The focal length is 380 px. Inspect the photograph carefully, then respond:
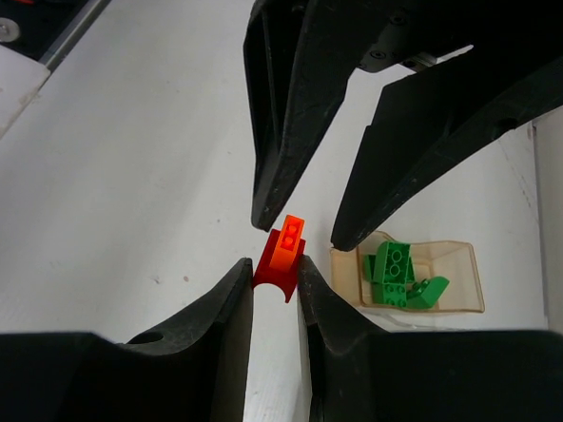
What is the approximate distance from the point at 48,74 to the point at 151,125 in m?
0.112

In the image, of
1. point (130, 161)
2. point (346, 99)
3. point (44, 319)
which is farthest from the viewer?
point (346, 99)

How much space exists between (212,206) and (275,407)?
13.91 inches

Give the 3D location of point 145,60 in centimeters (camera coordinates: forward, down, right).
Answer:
(43.9, -17.4, -15.8)

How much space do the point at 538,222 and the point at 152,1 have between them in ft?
2.157

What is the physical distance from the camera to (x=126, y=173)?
15.07 inches

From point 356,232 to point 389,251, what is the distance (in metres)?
0.277

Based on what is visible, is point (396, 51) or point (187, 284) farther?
point (187, 284)

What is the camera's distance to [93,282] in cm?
33.5

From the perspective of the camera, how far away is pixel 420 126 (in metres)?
0.133

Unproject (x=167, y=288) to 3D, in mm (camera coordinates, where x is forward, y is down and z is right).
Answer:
(356, 73, -107)

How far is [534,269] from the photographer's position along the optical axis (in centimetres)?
55.2

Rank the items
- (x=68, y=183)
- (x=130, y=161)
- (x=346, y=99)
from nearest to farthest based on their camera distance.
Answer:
1. (x=68, y=183)
2. (x=130, y=161)
3. (x=346, y=99)

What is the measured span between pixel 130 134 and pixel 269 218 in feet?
1.006

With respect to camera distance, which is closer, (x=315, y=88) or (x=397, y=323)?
(x=315, y=88)

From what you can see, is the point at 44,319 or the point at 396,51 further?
the point at 44,319

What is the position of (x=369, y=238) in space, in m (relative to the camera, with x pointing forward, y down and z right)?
(0.401, 0.029, 0.094)

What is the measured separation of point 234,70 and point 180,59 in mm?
67

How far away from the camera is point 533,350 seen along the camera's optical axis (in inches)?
1.36

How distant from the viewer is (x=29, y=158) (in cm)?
35.4

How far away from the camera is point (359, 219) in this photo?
0.155m

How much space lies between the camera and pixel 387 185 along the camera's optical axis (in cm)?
14.3

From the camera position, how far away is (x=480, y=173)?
23.13 inches
